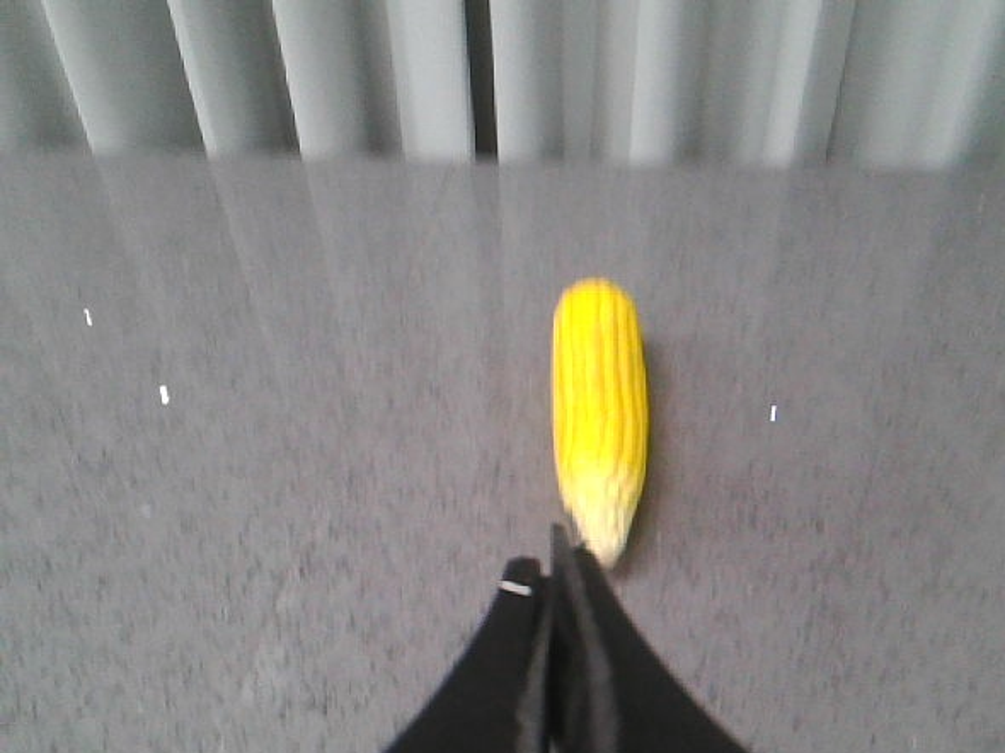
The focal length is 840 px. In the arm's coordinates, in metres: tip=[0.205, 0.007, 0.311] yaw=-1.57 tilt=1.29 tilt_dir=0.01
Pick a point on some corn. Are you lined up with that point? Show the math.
Corn: at (600, 379)
Where the gripper would land if lowered vertically: below the picture
Offset right in the picture ≈ 0.019 m
Offset up in the picture ≈ 0.253 m
Picture right, in the arm's axes = (cos(yaw), sin(yaw)) = (cos(-1.57), sin(-1.57)) = (0.001, -1.000)
Picture up, in the arm's axes = (-sin(yaw), cos(yaw)) = (1.000, 0.001)
Move = offset right · picture right + offset up · picture up = 0.019 · (0.001, -1.000) + 0.253 · (1.000, 0.001) = (0.253, -0.019) m
New position = tip + move = (0.205, 0.007) + (0.253, -0.019) = (0.458, -0.012) m
Length of the move = √(0.253² + (-0.019)²) = 0.254 m
Lined up (within 0.02 m)? 0.254 ≥ 0.02, so no
